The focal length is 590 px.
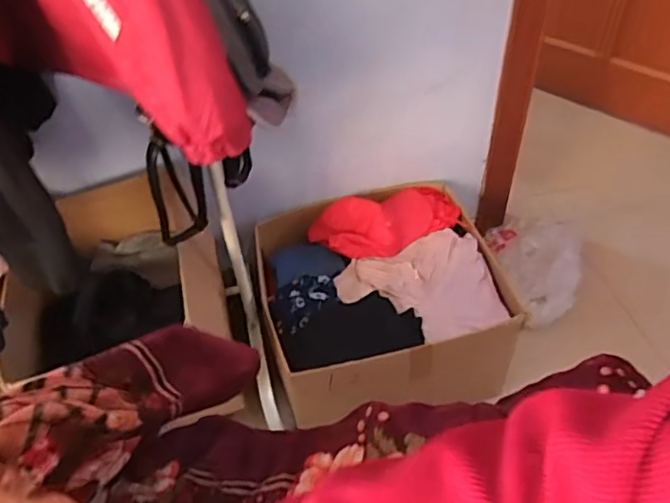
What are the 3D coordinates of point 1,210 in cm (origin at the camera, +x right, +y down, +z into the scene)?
(-37.7, -4.6, 66.4)

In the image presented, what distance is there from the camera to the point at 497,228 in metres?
1.532

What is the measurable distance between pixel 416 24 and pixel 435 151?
29.3cm

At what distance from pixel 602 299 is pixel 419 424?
974mm

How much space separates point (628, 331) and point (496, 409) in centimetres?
91.2

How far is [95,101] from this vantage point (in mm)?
1050

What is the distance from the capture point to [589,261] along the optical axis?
1471 mm

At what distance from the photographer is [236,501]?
561 mm

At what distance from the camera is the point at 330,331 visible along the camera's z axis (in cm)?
116.8

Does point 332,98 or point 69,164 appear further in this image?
point 332,98

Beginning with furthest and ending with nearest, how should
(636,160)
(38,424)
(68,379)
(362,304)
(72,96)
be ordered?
(636,160), (362,304), (72,96), (68,379), (38,424)

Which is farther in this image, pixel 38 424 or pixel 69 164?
pixel 69 164

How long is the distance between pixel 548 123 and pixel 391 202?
924 mm

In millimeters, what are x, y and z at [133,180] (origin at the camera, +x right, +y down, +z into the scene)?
(-403, -142, 1173)

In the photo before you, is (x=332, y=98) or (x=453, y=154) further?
(x=453, y=154)

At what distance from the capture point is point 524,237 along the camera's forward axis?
1437 millimetres

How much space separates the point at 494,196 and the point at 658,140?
74.6cm

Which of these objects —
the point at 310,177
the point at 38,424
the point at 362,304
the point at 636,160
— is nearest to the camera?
the point at 38,424

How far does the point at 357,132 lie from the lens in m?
1.299

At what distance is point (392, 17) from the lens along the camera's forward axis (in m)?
1.379

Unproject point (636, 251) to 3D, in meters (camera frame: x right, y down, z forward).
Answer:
(0.843, -0.001, 1.641)

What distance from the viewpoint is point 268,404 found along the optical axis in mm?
1145

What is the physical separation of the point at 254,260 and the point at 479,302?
0.494 metres
